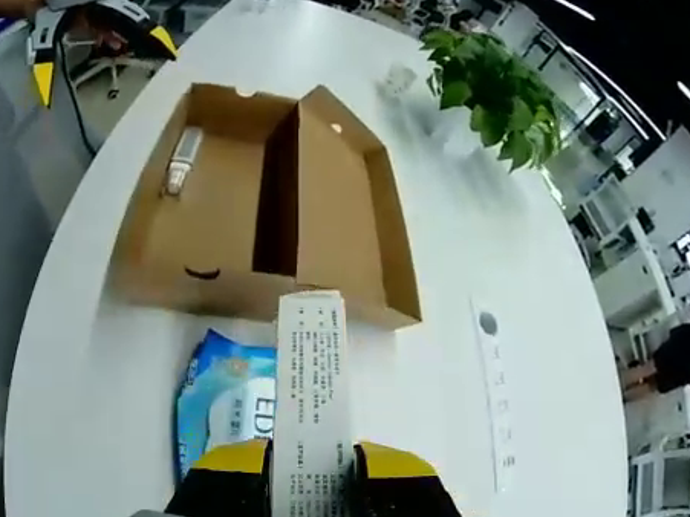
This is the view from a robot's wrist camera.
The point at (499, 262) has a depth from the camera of 56.5 cm.
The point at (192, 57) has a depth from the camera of 55.6 cm.
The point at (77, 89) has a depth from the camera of 137.8 cm.
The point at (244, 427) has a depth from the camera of 22.6 cm.
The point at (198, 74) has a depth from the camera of 52.5 cm.
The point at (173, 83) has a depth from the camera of 48.2 cm.
